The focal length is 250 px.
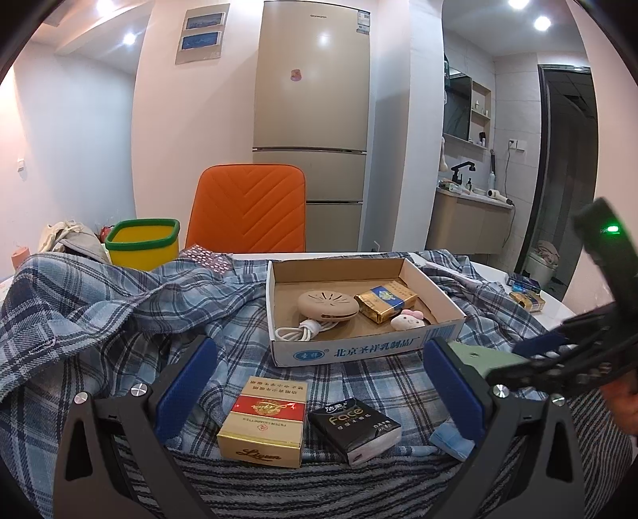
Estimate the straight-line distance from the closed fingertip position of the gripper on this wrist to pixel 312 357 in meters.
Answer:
0.126

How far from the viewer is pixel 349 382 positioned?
234mm

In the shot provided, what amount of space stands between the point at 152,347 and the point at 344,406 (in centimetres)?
21.1

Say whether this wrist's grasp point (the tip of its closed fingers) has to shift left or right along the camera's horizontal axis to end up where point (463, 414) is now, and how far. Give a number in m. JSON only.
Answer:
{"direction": "right", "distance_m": 0.052}

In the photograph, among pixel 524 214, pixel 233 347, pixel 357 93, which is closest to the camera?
pixel 233 347

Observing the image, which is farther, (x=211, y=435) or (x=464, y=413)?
(x=211, y=435)

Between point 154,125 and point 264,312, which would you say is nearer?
point 264,312

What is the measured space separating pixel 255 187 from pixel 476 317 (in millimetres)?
615

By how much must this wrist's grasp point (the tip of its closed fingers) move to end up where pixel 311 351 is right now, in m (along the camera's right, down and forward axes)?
(-0.007, 0.050, 0.106)

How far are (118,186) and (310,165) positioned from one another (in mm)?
2690

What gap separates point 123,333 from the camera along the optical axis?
17.3 cm

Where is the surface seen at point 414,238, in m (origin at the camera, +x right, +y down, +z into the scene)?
(0.575, -0.170, 1.384)

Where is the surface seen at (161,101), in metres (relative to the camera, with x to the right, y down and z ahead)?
(-1.036, -1.089, 1.091)

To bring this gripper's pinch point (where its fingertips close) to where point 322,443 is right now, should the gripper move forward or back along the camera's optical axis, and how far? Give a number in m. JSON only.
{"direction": "forward", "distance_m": 0.028}

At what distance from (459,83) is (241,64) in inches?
64.13

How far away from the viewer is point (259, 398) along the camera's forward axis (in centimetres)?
17.3

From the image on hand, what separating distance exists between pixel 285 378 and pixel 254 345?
5.9 cm

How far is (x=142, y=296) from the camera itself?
15.4 centimetres

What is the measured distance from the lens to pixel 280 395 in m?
0.181

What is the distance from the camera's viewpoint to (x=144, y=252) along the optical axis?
0.316 m

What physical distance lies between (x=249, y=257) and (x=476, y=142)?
6.917ft

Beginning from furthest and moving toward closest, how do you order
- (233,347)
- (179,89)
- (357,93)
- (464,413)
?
(179,89), (357,93), (233,347), (464,413)

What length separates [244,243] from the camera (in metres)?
0.688

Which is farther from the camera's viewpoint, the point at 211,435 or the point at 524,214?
the point at 524,214

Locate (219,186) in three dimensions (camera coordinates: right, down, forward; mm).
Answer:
(-292, -238, 658)

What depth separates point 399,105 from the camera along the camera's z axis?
1.118 metres

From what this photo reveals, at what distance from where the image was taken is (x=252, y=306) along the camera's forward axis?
34.2 centimetres
